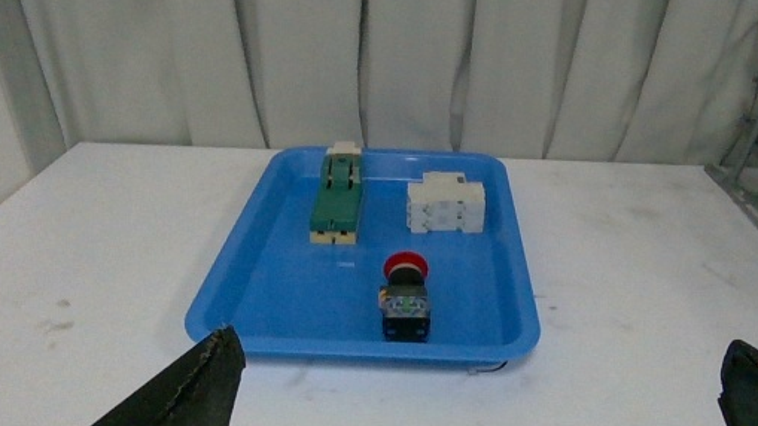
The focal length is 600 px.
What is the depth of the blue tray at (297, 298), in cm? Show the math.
Actual size ≈ 25.9 cm
Edge pixels: (223, 248), (525, 263)
Apparent size = √((525 − 223)² + (263 − 248)²) = 302 px
Depth = focal length × actual size / apparent size = 600 × 25.9 / 302 = 51.5 cm
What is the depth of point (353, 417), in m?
0.401
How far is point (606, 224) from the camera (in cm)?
62.2
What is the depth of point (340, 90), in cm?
68.4
